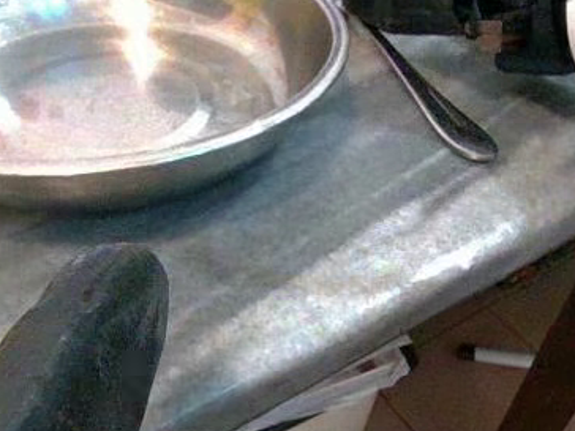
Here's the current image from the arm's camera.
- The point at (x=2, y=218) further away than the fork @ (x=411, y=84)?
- no
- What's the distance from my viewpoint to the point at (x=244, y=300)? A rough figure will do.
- around 169 millimeters
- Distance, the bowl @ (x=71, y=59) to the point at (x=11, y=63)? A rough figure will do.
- around 20 millimeters
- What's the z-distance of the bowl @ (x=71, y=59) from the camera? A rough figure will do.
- around 244 millimeters
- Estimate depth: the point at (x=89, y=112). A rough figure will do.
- around 227 millimeters
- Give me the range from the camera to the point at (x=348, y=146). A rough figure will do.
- around 221 millimeters
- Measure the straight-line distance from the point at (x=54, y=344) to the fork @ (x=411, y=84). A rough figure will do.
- around 201 millimeters
